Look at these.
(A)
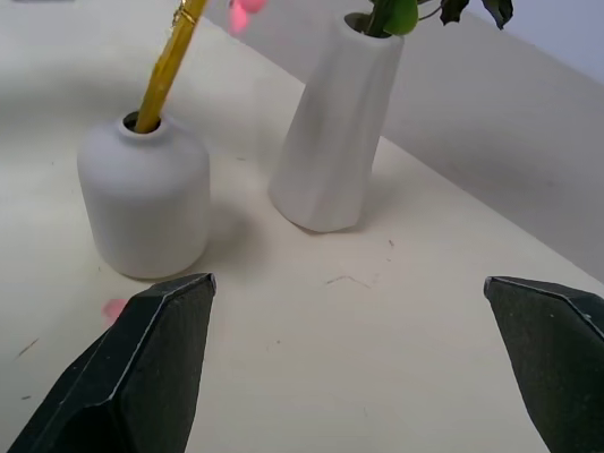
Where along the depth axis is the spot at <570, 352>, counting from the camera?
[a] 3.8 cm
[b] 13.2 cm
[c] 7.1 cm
[c]

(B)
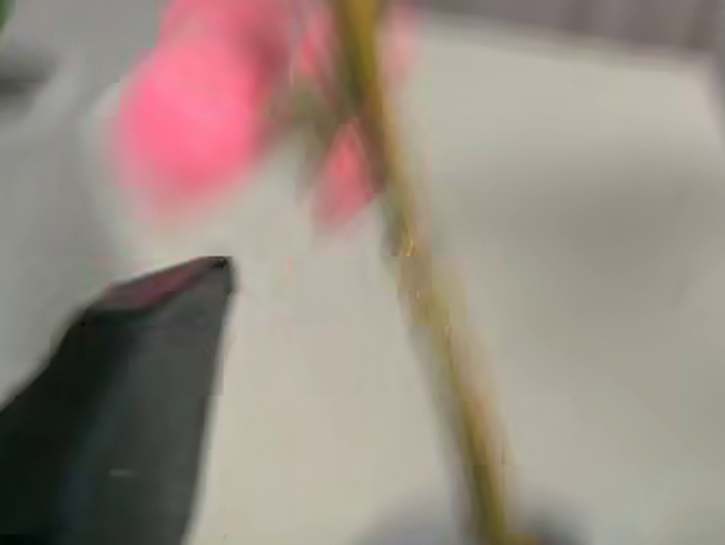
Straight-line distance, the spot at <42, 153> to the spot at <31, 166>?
0.5 cm

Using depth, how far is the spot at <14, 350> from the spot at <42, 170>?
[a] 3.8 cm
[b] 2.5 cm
[a]

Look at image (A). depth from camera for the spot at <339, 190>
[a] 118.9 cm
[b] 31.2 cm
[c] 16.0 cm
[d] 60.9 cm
[b]

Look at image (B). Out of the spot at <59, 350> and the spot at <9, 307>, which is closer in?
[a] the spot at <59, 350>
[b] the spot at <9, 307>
[a]

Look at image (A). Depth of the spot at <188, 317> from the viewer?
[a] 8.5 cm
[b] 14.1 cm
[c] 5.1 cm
[a]

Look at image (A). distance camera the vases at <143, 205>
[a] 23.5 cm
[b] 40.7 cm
[a]

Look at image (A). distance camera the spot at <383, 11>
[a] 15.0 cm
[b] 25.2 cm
[b]

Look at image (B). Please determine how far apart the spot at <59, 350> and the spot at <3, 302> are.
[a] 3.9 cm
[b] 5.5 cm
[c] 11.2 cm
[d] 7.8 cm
[c]

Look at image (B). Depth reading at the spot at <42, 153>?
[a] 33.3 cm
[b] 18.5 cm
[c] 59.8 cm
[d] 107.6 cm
[b]

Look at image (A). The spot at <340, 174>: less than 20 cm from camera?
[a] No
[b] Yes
[a]

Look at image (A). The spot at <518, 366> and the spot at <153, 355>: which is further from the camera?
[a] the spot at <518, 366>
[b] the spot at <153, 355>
[a]

